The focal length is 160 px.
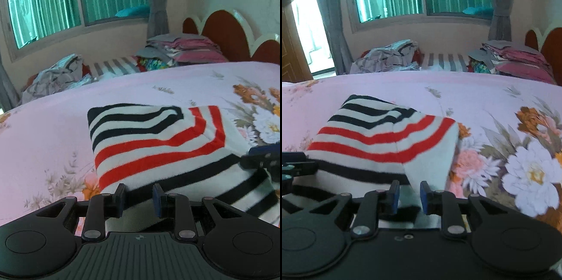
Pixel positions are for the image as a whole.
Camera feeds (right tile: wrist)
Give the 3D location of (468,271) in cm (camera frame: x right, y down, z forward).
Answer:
(1.5, 4.0, 3.5)

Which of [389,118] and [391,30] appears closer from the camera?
[389,118]

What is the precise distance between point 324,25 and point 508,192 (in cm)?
221.9

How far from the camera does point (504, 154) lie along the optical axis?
0.810 feet

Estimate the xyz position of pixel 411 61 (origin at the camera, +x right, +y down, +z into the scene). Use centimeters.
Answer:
(-8.5, -68.5, 127.9)

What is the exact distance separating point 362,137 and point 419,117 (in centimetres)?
10.0

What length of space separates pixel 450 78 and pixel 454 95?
9.5 centimetres

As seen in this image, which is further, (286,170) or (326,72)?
(326,72)

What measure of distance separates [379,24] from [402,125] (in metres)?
1.809

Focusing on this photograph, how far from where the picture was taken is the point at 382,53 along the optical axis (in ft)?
3.923

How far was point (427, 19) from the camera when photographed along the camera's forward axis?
137.1 cm

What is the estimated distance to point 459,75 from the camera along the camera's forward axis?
45.5 centimetres

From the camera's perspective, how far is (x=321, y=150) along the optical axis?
0.679 ft

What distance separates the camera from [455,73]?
47.1 cm

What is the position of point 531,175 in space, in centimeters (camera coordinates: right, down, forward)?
(17.9, 5.5, 21.0)

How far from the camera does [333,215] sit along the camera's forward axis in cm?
5.8

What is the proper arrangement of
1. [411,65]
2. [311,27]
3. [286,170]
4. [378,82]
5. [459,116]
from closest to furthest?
[286,170] < [459,116] < [378,82] < [411,65] < [311,27]

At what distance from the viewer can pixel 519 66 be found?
0.734 m

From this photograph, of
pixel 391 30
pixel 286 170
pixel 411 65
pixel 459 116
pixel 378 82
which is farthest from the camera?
pixel 391 30

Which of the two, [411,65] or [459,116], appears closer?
[459,116]

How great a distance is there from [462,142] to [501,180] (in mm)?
96

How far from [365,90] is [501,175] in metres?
0.402

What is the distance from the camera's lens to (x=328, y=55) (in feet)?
9.524
